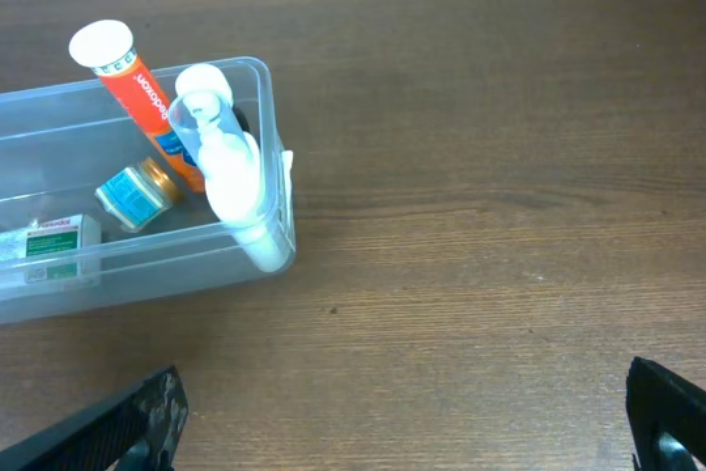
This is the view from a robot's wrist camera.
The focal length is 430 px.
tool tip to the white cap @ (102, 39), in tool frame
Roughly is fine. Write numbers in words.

seventeen centimetres left, seven centimetres up, twenty centimetres forward

